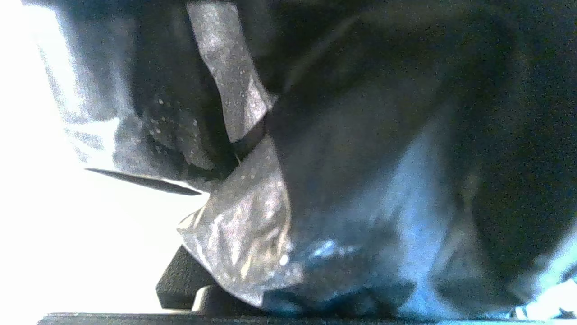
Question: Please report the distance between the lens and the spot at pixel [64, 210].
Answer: Depth: 24.3 centimeters.

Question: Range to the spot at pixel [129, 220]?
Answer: Close to 24.5 centimeters.

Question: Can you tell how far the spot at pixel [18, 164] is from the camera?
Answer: It's 21.8 centimeters away.

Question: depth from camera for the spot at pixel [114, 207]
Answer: The depth is 23.8 centimeters.

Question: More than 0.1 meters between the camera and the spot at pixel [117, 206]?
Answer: yes

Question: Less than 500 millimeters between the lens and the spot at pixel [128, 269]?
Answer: yes

